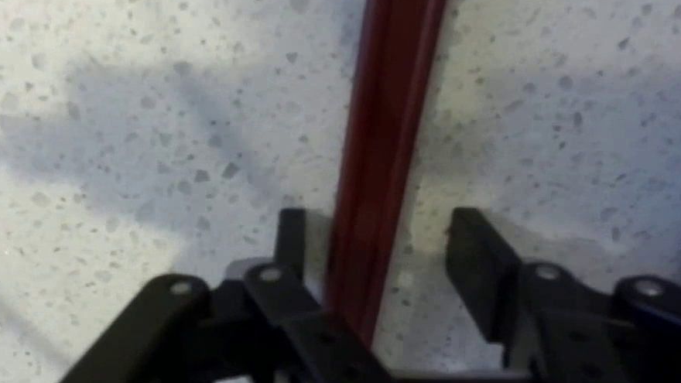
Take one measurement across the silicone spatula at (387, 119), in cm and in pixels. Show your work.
True size ≈ 1.9 cm
Opposite edges: (349, 113), (418, 125)
Size in the image = √((418 - 349)² + (125 - 113)²) = 70 px
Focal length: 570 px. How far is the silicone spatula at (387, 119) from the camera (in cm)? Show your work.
Depth = focal length · true size / size in the image = 570 · 1.9 / 70 = 15.5 cm
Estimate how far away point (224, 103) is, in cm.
15.3
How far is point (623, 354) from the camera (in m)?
0.11
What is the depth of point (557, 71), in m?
0.15
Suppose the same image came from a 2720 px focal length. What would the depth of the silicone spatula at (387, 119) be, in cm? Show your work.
Depth = focal length · true size / size in the image = 2720 · 1.9 / 70 = 73.8 cm
